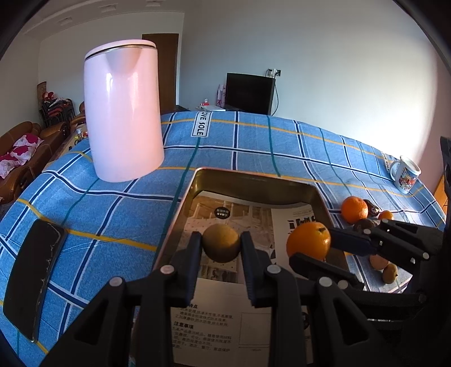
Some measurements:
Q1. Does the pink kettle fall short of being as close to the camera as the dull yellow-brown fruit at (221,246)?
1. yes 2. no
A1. 1.

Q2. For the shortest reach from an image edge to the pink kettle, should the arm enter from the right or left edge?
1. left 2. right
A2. 1.

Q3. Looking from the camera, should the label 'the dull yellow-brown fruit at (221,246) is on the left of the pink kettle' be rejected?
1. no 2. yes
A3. 2.

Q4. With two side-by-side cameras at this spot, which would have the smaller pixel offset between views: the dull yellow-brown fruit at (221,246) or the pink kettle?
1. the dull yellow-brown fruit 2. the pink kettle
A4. 2.

